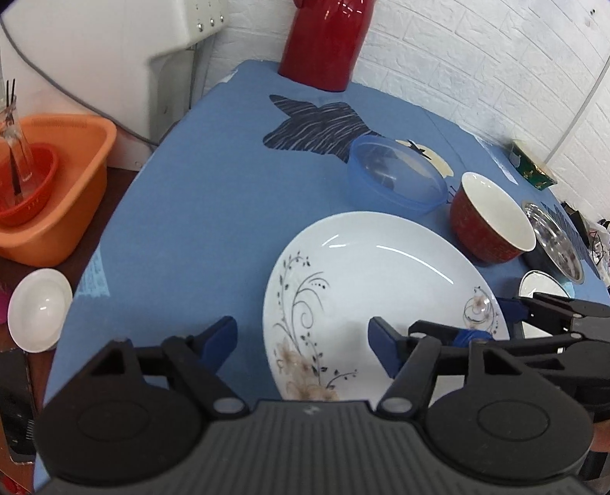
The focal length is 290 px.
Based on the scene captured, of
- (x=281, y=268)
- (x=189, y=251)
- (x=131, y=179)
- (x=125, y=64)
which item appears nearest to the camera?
(x=281, y=268)

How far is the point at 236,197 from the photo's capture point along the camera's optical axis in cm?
22.6

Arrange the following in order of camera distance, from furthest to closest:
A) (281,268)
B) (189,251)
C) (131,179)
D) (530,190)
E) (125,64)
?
(530,190) → (131,179) → (125,64) → (189,251) → (281,268)

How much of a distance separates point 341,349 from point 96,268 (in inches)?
6.56

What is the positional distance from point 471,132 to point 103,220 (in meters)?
0.802

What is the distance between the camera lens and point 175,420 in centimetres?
4.9

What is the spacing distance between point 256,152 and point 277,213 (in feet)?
0.282

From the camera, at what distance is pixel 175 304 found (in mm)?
157

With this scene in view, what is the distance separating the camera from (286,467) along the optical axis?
0.130 feet

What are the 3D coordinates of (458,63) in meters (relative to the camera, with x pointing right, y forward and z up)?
(0.338, 0.476, 0.415)

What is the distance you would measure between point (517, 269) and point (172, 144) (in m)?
0.411

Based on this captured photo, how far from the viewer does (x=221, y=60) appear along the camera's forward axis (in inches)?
19.82

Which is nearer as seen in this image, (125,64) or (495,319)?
(495,319)

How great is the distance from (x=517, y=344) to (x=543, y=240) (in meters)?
0.350

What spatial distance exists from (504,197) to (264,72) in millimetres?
433

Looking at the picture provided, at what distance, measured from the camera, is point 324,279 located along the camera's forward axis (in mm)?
181

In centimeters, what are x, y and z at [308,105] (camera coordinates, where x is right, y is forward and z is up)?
(0.4, 38.3, 20.8)

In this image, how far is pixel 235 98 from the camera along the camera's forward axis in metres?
0.346

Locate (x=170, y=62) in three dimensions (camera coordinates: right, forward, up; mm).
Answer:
(-238, 384, 323)

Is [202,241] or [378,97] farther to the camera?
[378,97]

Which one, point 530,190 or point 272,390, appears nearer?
point 272,390

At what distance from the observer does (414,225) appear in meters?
0.208

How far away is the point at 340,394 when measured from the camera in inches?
5.62
